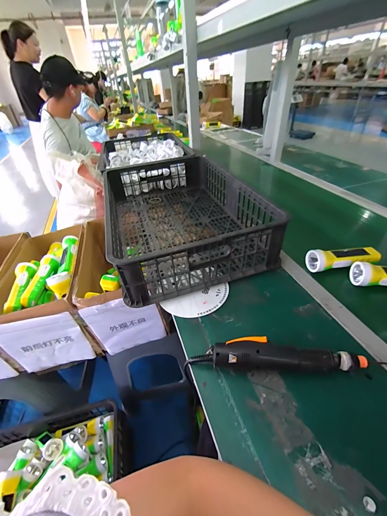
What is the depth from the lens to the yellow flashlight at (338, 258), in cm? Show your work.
Opposite edges: (305, 265), (379, 252)
Physical size parallel to the image plane ≈ 18.8 cm
Size in the image = sqrt((379 - 305)^2 + (265 - 252)^2) = 75 px
Focal length ≈ 230 px
Depth = focal length * physical size / size in the image = 230 * 18.8 / 75 = 57.7 cm
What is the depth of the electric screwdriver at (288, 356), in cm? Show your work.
Opposite edges: (209, 350), (366, 358)
Physical size parallel to the image plane ≈ 26.4 cm
Size in the image = sqrt((366 - 209)^2 + (358 - 350)^2) = 157 px
Depth = focal length * physical size / size in the image = 230 * 26.4 / 157 = 38.7 cm
